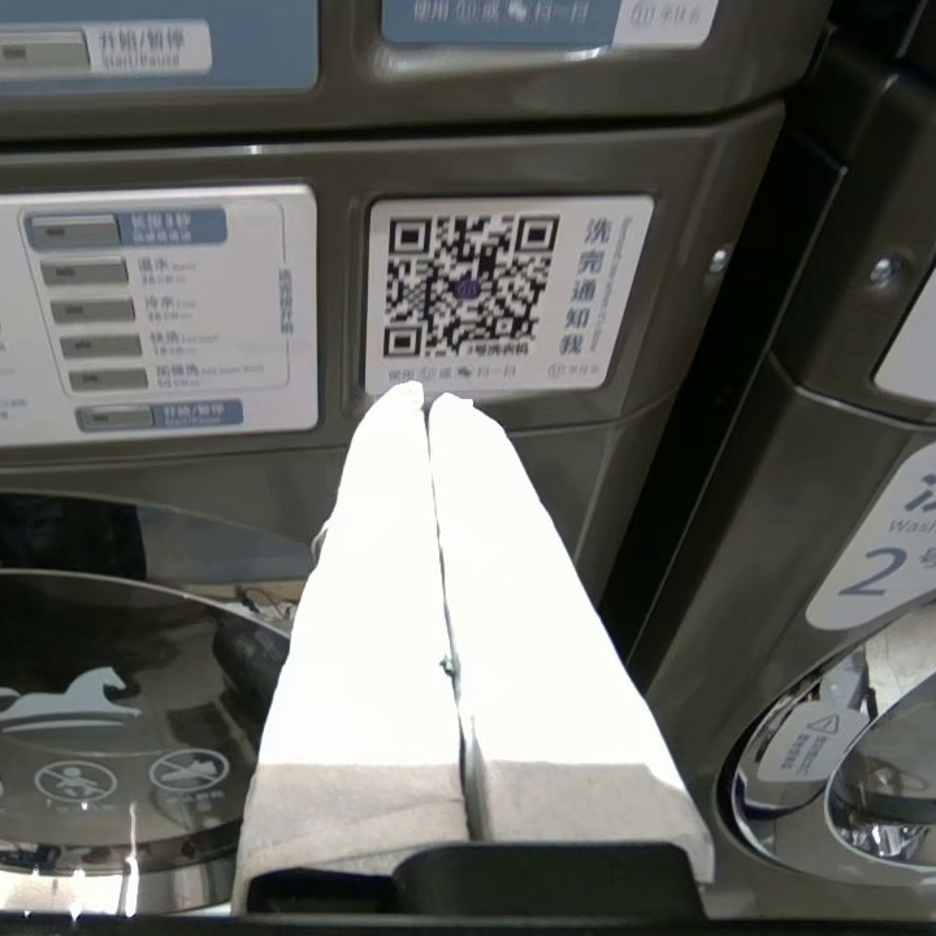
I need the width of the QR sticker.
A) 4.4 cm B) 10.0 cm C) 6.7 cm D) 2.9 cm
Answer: B
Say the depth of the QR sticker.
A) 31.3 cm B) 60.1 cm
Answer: A
